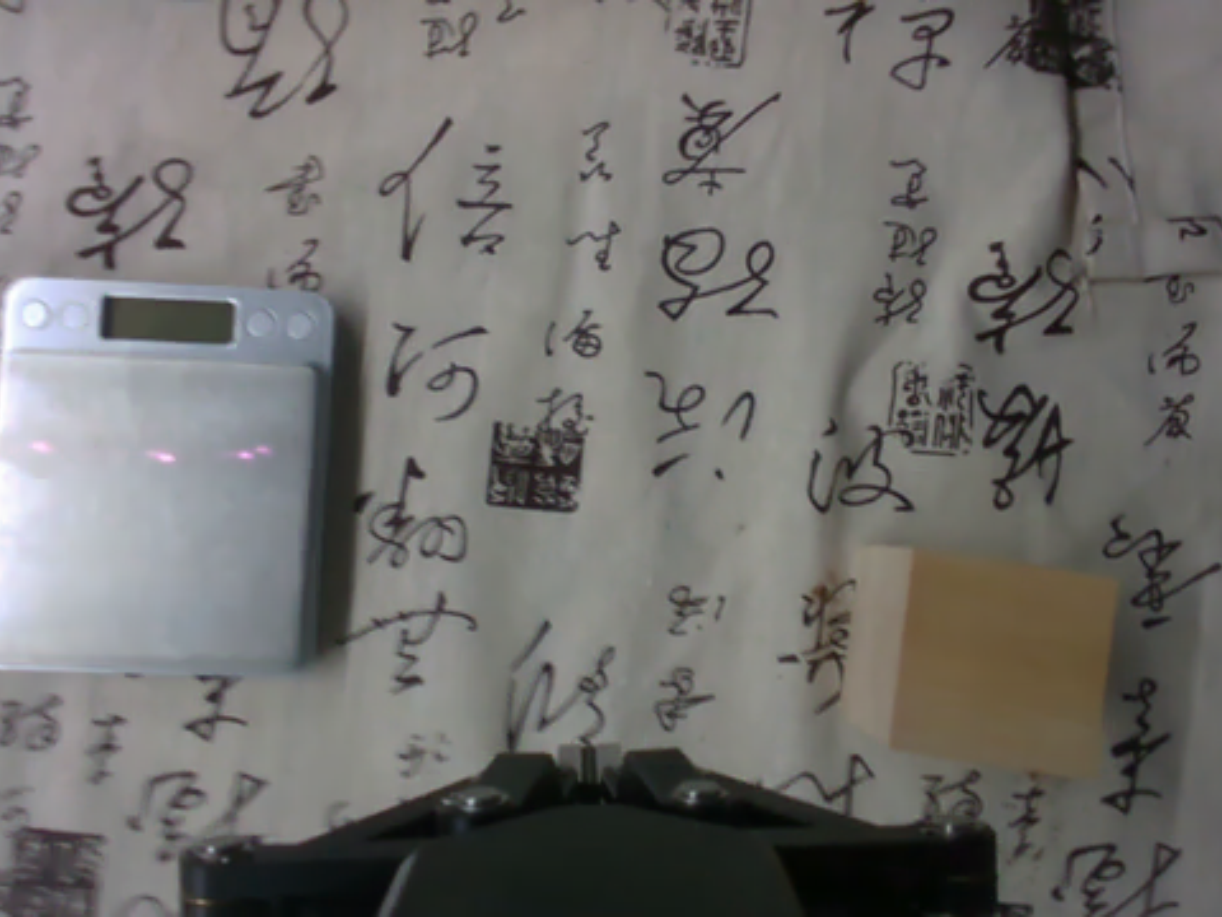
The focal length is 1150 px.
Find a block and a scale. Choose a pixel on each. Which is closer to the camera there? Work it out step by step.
Block: pixel (978, 640), depth ≈ 32.5 cm
Scale: pixel (164, 380), depth ≈ 36.9 cm
Depths: 32.5 < 36.9
Closer: block
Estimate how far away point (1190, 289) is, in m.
0.39
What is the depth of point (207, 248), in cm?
38.4
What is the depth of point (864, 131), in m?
0.39
